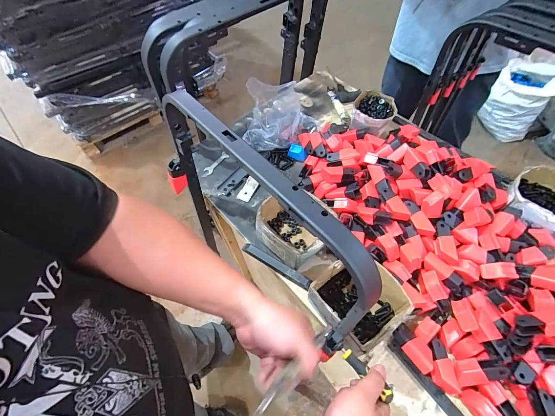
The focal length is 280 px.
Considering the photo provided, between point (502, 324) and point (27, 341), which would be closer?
point (27, 341)

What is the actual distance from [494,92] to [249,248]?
2084 millimetres

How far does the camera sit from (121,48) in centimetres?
159.8

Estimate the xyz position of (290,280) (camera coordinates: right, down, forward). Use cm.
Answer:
(2.9, 15.8, 61.6)

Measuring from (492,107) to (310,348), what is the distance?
2202mm

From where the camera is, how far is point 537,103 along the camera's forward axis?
1.79m

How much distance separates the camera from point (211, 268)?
364mm

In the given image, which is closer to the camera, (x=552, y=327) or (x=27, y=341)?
(x=27, y=341)

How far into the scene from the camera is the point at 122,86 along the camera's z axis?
1.74 meters

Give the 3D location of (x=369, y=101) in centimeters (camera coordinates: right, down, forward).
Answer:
(26.7, -31.1, 82.2)

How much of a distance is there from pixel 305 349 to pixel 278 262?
27.1 centimetres

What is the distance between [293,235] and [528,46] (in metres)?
0.61

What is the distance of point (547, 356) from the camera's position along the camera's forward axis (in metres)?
0.48

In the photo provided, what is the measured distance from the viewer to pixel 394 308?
0.57m

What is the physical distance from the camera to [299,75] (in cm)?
102.2

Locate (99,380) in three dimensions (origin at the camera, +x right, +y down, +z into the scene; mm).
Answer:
(-156, 151, 247)

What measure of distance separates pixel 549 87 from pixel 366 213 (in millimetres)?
2083

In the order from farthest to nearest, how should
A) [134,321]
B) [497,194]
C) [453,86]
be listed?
1. [453,86]
2. [497,194]
3. [134,321]

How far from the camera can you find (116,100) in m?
1.79

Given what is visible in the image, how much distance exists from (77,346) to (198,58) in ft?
6.98

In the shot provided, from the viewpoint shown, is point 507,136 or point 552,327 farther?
point 507,136

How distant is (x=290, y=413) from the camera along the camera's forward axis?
1.12 metres

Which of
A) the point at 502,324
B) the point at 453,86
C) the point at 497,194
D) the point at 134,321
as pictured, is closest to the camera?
the point at 134,321
